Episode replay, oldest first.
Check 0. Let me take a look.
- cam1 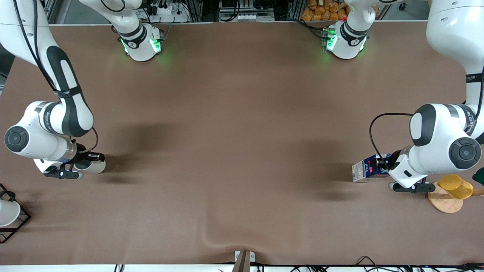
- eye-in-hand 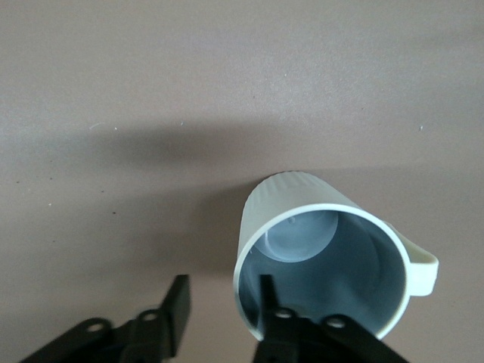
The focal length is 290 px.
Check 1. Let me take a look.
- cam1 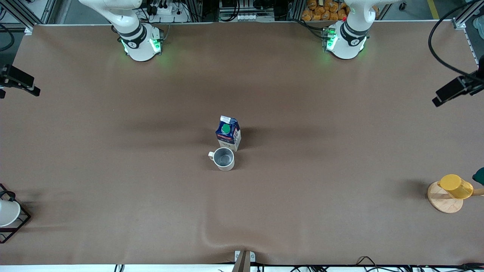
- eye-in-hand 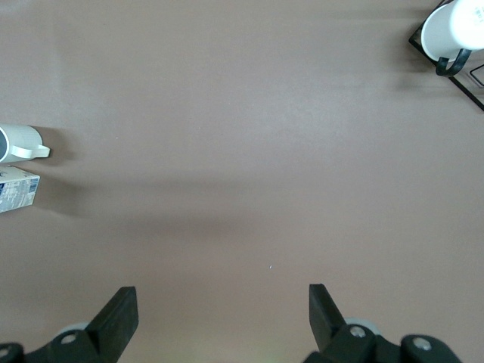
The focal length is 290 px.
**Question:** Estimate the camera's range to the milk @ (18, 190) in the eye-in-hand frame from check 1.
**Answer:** Somewhere near 60.4 cm.

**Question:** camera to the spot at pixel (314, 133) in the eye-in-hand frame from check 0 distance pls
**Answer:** Looks like 21.5 cm.

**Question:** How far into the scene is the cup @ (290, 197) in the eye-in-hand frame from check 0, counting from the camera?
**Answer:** Roughly 15.1 cm from the viewpoint.

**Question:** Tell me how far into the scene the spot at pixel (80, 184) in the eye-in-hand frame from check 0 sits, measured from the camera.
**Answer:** Looks like 22.6 cm.

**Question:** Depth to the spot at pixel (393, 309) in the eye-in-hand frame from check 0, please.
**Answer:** The depth is 13.2 cm.

